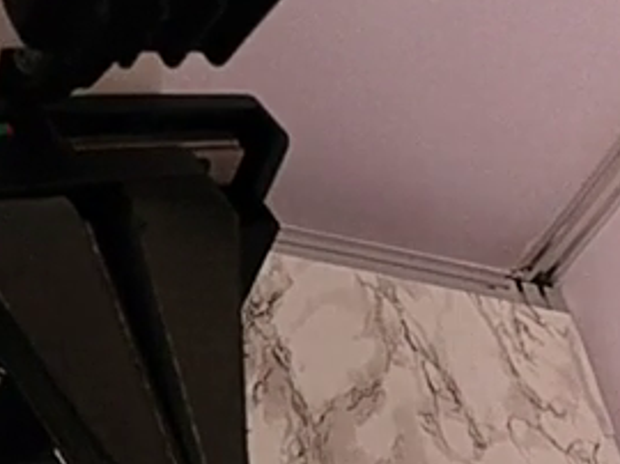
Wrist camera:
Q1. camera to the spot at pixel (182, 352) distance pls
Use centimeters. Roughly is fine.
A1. 11 cm

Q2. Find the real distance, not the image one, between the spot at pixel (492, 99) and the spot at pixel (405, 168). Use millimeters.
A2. 101 mm

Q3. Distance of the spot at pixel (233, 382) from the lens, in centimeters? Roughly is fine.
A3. 11 cm

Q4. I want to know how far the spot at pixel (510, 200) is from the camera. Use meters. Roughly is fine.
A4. 0.76 m

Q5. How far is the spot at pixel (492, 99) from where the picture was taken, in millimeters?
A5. 672 mm

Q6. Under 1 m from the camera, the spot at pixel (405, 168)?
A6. Yep

